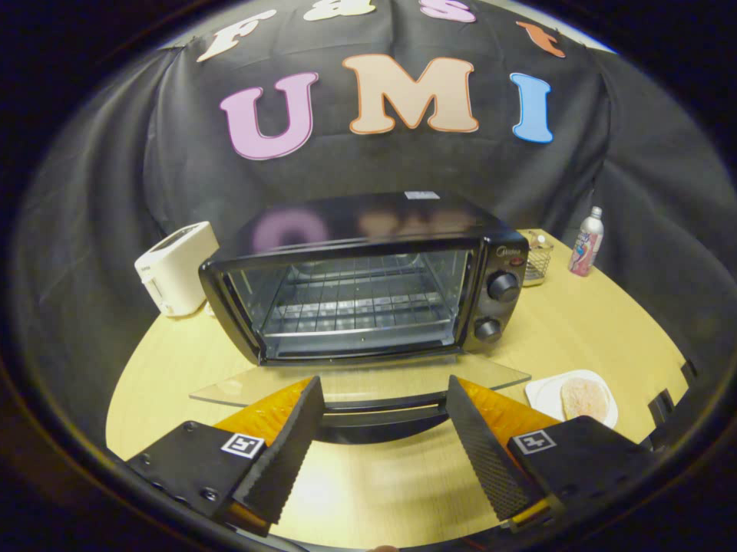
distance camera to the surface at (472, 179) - 24.4 in.
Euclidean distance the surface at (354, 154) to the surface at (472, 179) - 13.2 in.
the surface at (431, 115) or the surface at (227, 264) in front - The surface at (227, 264).
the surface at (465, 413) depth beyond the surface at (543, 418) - 1.1 in.
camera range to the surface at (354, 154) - 22.8 in.
